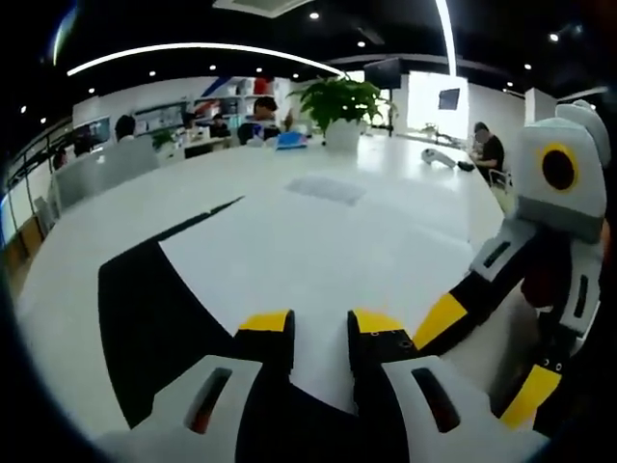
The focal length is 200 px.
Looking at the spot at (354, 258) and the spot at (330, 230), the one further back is the spot at (330, 230).
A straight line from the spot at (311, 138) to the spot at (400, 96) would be four hundred forty-seven centimetres long.
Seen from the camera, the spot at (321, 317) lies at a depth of twelve centimetres.
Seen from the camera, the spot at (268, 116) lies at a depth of one hundred sixty-three centimetres.
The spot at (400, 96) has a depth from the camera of four hundred thirteen centimetres.
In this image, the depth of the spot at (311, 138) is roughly one hundred twenty-nine centimetres.
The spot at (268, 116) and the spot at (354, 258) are one hundred eighty-five centimetres apart.
